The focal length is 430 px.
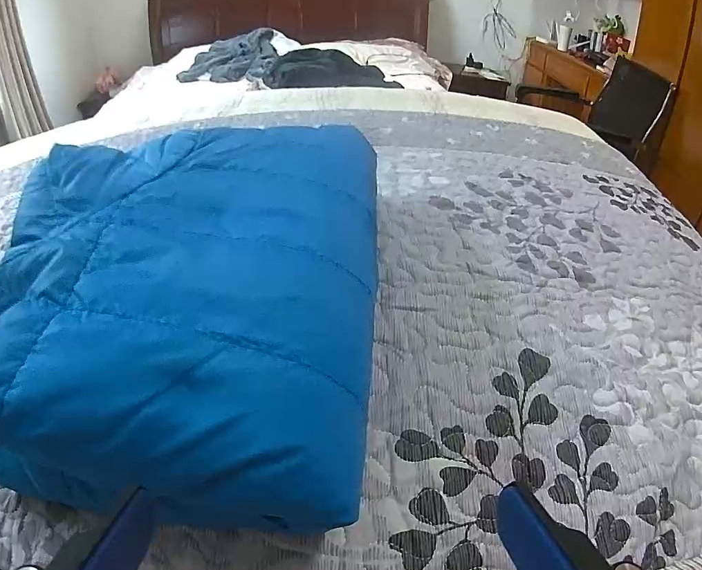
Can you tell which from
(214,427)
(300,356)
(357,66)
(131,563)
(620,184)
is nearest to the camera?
(131,563)

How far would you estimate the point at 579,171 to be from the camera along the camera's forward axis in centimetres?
53.6

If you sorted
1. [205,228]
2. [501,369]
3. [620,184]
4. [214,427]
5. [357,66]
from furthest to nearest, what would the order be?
[357,66]
[620,184]
[501,369]
[205,228]
[214,427]

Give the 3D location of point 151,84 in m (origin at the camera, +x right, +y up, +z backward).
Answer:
(-1.088, 1.203, -2.058)

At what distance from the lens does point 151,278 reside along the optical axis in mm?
174

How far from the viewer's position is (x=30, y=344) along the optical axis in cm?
13.6

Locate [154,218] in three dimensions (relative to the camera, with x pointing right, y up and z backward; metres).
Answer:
(-0.101, 0.038, -0.206)

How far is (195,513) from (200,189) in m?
0.171

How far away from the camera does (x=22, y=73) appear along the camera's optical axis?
1491 mm

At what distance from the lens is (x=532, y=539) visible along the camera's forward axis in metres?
0.083

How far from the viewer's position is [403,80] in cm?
194.6

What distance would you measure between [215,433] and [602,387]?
0.258 m

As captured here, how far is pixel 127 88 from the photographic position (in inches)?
82.53

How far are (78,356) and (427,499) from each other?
182mm

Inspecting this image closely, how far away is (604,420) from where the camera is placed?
237mm

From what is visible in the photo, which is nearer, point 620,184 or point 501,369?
point 501,369

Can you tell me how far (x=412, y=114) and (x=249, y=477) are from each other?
63.4 centimetres

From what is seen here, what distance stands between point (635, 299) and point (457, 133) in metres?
0.362

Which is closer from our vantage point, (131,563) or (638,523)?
(131,563)

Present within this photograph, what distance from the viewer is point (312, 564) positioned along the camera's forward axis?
6.85 inches

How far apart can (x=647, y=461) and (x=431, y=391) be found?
0.518 ft

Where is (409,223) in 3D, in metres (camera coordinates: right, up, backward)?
(0.055, 0.059, -0.401)

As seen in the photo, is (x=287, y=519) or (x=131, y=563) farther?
(x=287, y=519)
